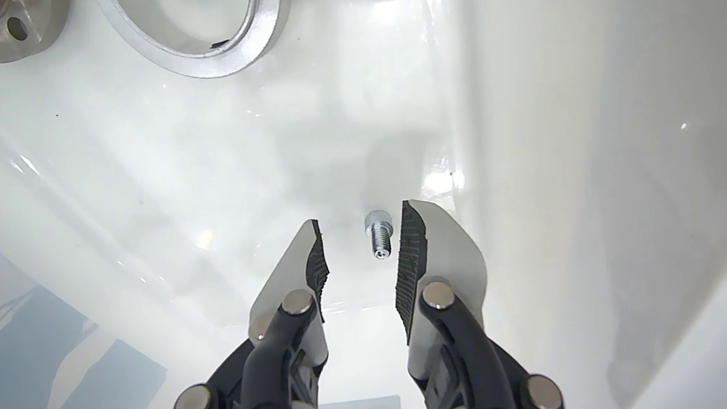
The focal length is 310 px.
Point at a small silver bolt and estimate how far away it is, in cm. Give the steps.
Position in the image: (378, 221)
Endpoints: (378, 210), (378, 259)
Apparent size = 259 − 210 = 49 px
Real size ≈ 2.2 cm
Depth = focal length × real size ÷ apparent size = 310 × 2.2 ÷ 49 = 13.9 cm
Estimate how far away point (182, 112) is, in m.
0.108
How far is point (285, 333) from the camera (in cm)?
7.7
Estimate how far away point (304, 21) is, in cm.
9.1
